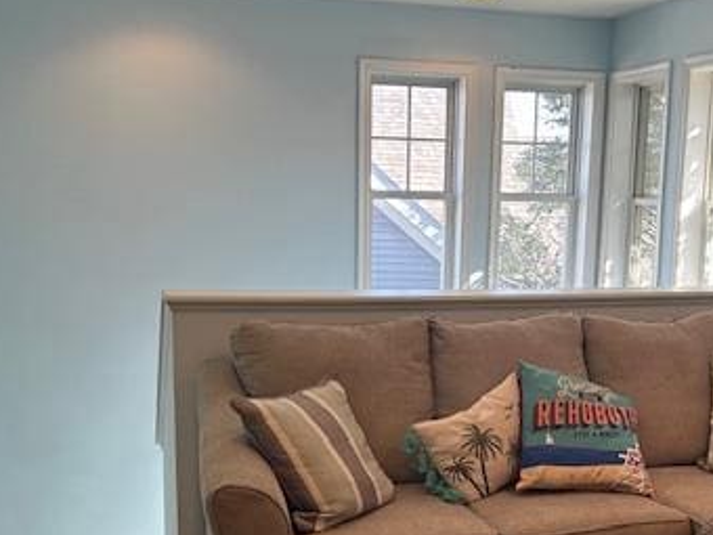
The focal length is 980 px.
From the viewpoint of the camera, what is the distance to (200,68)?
5.33 m

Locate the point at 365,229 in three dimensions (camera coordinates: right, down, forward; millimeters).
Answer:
(58, -209, 5625)

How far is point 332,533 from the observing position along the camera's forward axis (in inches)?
100

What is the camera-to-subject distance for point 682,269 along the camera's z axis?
5136 mm

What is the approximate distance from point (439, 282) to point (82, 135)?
2.17 meters

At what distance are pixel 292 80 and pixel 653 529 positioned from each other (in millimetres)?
3499

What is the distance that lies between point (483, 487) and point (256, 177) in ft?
9.73

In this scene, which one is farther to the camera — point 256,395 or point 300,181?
point 300,181

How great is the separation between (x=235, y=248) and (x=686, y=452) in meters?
2.91

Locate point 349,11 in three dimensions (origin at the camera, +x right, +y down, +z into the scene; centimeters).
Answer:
(-3, -138, 551)

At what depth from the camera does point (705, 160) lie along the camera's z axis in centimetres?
505

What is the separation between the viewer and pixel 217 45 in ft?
17.5

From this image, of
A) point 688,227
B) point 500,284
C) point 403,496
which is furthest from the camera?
point 500,284

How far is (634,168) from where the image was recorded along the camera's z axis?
5875 mm

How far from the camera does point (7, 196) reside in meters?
5.13

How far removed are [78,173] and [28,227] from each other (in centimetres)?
38

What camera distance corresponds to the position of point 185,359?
11.2 ft

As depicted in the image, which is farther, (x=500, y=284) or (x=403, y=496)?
(x=500, y=284)

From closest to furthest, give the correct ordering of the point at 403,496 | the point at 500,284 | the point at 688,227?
the point at 403,496 → the point at 688,227 → the point at 500,284

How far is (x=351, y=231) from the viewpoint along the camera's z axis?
18.4 ft

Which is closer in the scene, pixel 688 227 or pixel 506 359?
pixel 506 359

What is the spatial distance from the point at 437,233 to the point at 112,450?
224cm

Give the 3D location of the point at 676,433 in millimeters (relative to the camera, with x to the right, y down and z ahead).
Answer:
(1076, 555, 3217)
